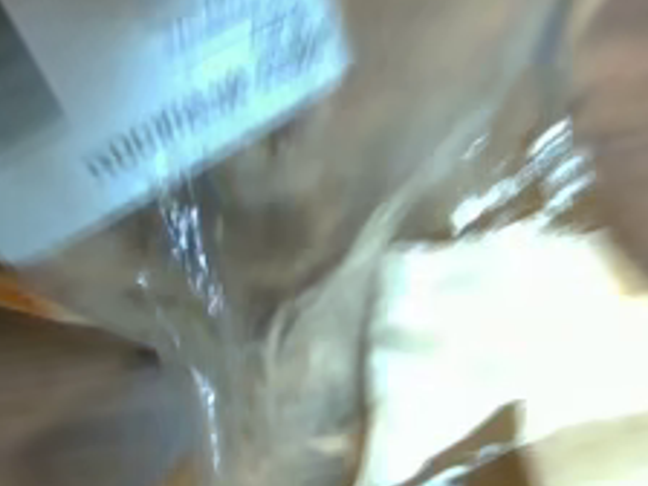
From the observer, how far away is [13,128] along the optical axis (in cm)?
9.7

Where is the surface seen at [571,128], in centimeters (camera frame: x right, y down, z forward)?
(4.8, -2.2, 18.7)

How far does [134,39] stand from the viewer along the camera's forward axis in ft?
0.320

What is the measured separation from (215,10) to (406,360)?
0.081 metres

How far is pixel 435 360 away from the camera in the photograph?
164 mm

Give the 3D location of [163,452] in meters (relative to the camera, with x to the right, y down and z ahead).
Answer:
(-0.038, 0.050, 0.221)

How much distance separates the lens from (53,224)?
0.339 ft

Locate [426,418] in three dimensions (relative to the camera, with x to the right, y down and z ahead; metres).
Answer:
(0.018, 0.032, 0.169)

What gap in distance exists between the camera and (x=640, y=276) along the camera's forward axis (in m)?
0.211

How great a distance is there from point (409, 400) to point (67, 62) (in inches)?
3.65

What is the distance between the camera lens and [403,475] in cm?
17.5

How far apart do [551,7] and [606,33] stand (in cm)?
1.3

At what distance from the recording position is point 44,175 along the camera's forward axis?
10.0 cm

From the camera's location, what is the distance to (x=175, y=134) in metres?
0.103

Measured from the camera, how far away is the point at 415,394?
0.165 m
